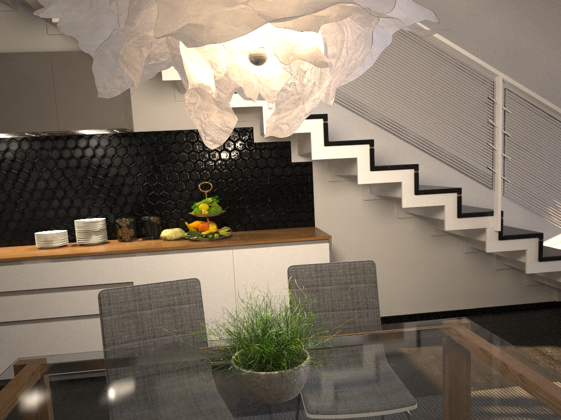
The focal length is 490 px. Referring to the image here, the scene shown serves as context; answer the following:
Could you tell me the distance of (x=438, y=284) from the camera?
421 cm

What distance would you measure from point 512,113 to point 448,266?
5.00 ft

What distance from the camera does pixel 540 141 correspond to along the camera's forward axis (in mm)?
3209

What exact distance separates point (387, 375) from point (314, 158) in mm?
1795

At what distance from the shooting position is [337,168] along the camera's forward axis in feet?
12.7

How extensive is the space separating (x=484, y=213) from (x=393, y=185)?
25.2 inches

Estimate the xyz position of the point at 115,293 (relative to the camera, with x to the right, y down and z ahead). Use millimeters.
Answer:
(-691, 349, 2017)

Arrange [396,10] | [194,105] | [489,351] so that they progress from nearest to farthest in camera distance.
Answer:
[396,10]
[194,105]
[489,351]

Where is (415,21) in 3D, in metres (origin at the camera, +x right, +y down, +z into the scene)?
(0.33, -0.46, 1.22)

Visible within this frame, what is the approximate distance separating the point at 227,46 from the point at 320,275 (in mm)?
1338

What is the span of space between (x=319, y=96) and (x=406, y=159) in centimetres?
285

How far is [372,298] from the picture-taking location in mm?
2299

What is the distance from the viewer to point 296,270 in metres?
2.30

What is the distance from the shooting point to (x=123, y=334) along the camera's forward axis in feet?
6.56

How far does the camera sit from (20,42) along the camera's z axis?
3.66 meters

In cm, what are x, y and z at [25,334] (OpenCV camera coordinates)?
(-171, 83, 322)

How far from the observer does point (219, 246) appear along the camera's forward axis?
3337 mm

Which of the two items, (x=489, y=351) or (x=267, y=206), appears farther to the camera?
(x=267, y=206)

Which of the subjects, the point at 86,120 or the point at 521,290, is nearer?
the point at 86,120

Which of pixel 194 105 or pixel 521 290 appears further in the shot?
pixel 521 290

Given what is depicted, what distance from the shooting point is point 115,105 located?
342 cm

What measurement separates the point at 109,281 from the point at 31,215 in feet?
3.27

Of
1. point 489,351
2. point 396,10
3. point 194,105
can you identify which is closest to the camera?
point 396,10
